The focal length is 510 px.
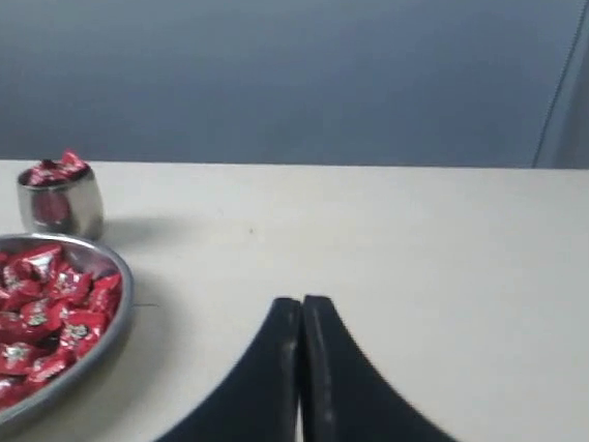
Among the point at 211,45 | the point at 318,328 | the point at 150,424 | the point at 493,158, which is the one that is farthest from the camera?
the point at 493,158

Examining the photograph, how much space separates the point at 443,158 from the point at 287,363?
0.913 meters

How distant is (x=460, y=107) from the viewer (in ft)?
2.937

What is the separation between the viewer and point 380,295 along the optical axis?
45.3cm

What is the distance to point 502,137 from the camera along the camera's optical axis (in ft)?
3.016

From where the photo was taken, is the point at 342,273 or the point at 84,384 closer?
the point at 84,384

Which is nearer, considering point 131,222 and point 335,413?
point 335,413

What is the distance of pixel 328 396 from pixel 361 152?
0.890 metres

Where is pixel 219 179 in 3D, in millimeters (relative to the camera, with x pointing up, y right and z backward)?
(53, -96, -656)

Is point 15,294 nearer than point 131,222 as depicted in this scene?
Yes

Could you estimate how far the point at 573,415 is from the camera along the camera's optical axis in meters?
0.345

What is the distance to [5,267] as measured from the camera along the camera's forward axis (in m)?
0.465

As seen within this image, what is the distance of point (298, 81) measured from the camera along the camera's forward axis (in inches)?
34.71

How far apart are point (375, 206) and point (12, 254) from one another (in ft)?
1.221

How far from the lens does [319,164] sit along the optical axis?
96.0cm

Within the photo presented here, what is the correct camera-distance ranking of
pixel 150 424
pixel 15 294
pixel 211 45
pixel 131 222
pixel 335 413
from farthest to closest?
1. pixel 211 45
2. pixel 131 222
3. pixel 15 294
4. pixel 150 424
5. pixel 335 413

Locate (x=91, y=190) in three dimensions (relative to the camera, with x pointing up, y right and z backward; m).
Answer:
(0.030, -0.199, -0.508)

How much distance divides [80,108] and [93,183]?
47.3 centimetres

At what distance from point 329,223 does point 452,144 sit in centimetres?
47.0

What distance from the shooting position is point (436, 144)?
3.056 feet

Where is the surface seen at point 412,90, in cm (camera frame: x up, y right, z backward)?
(22.9, 20.7, -88.4)

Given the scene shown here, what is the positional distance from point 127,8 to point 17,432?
0.697 m

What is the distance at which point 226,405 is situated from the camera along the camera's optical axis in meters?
0.074
